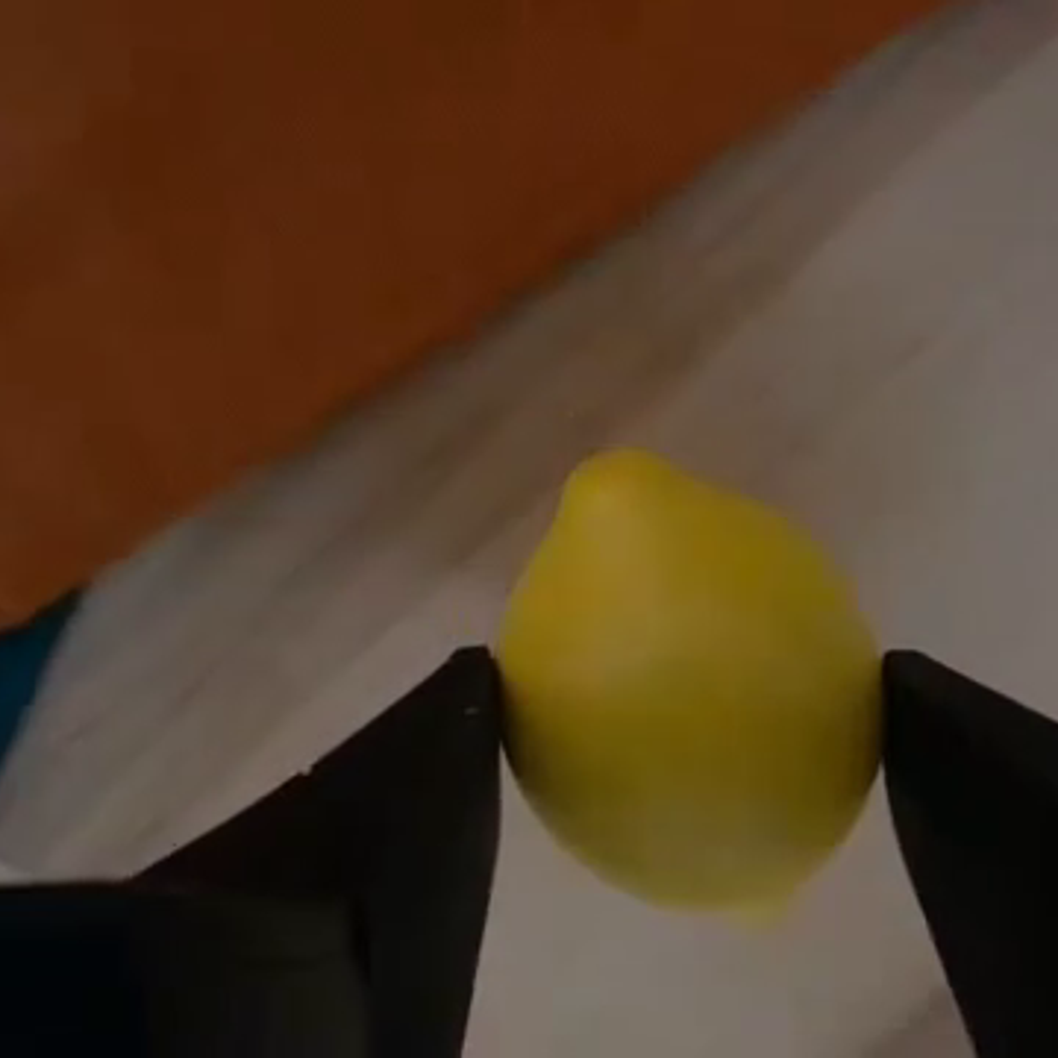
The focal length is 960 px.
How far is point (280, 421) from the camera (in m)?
0.11
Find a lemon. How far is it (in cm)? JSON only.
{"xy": [689, 659], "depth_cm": 9.1}
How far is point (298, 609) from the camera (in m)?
0.12
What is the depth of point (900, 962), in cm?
16.0
